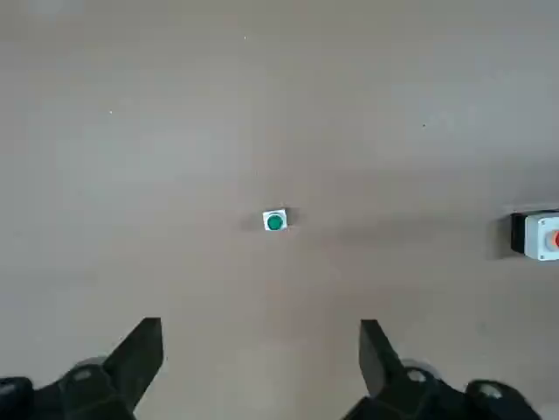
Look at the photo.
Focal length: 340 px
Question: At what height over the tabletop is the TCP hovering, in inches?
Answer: The fingertips are 17.7 inches off the tabletop.

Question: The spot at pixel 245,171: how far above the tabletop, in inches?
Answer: Measured up from the tabletop, the spot at pixel 245,171 is at 0.0 inches.

